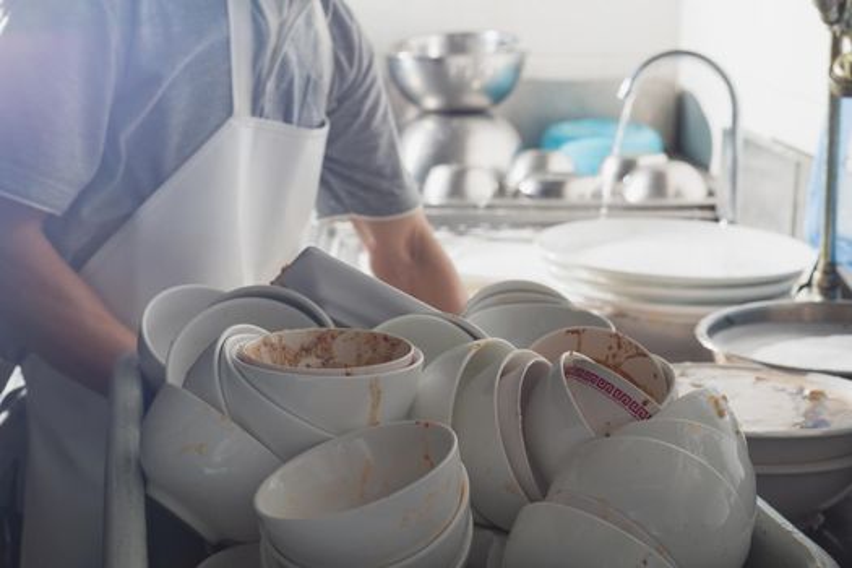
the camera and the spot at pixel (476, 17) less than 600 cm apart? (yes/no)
Yes

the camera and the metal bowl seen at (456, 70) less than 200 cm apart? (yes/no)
No

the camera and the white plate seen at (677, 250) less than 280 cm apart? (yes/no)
Yes

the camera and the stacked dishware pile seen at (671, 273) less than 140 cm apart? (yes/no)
No

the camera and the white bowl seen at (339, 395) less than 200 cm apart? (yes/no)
Yes

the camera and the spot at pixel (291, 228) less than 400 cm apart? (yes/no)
Yes

